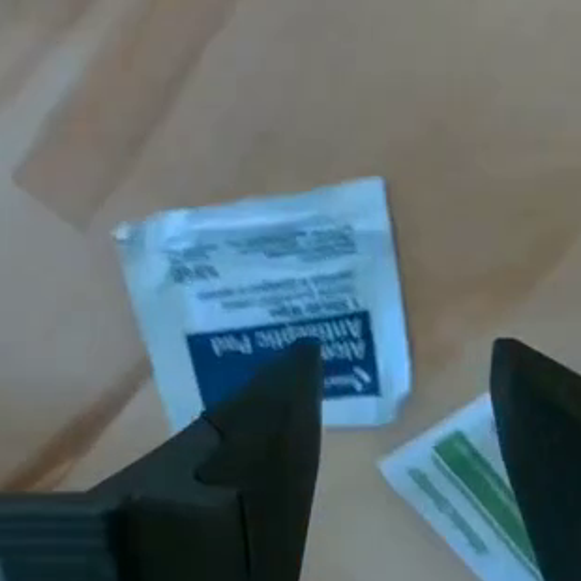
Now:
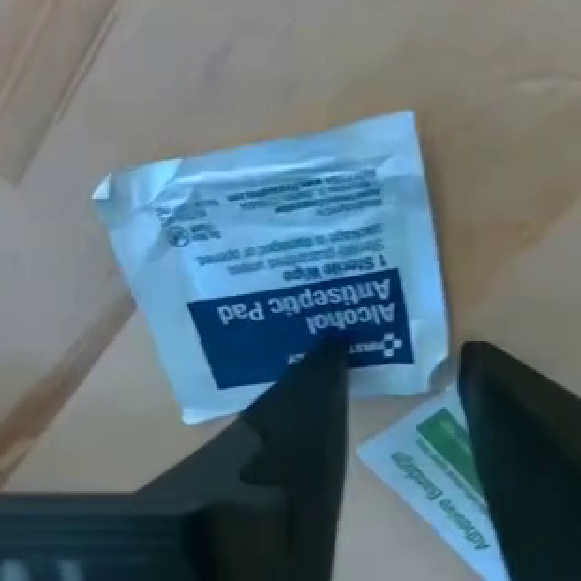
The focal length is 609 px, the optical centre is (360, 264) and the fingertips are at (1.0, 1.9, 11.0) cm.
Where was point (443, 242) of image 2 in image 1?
[406, 291]
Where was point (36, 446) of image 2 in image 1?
[77, 466]
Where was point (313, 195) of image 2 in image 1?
[299, 245]
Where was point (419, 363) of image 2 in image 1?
[385, 396]
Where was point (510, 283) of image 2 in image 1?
[473, 331]
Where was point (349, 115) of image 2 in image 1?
[333, 179]
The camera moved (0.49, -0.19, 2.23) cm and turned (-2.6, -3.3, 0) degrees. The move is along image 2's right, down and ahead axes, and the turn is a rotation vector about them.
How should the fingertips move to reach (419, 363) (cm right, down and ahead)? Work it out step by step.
In image 1: (385, 396)
Lens distortion: small
Without the rotation = (385, 396) rotated by (2.6, 3.3, 0) degrees = (420, 368)
Parallax in y = 368 - 363 = 5 px, too small to triangulate
Estimated depth ≈ 10.8 cm
Right of the camera = (x - centre x) × depth / focal length = (419 - 360) × 10.8 / 609 = 1.0 cm
Down from the camera = (y - centre y) × depth / focal length = (363 - 264) × 10.8 / 609 = 1.8 cm
Offset = (right, down, depth) - fingertips = (1.0, 1.8, 10.8) - (1.0, 1.9, 11.0) = (0.0, -0.1, -0.2) cm
If I closed now, would that point be between the fingertips? yes
